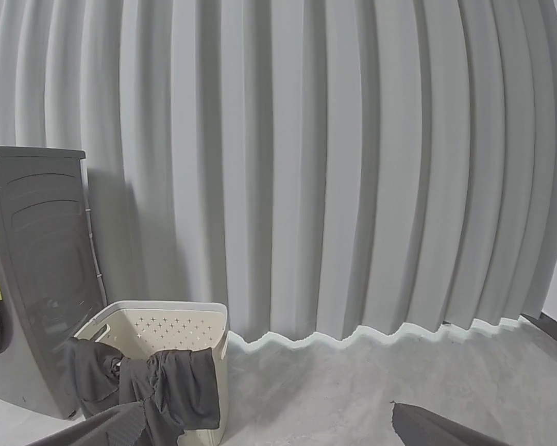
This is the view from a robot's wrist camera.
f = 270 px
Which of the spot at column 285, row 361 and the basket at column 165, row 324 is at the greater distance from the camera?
spot at column 285, row 361
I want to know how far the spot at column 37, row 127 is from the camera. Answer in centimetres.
92.7
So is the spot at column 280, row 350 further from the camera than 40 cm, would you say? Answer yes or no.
Yes.
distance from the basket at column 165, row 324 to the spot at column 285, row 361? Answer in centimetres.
50.9
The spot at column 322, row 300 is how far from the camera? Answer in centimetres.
109.9
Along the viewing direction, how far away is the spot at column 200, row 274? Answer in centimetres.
101.7
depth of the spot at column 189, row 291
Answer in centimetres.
106.8
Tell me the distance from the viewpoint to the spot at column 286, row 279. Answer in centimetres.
105.4
